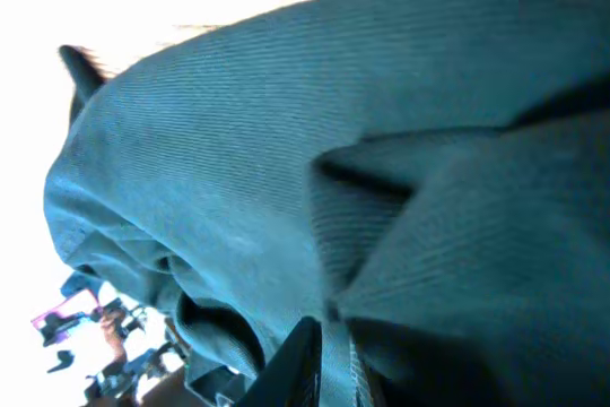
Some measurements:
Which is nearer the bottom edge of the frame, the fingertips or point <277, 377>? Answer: point <277, 377>
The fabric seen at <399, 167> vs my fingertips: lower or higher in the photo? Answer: higher
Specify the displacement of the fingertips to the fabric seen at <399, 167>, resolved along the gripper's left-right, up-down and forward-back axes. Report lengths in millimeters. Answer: 13 to the right, 48 up and 6 back
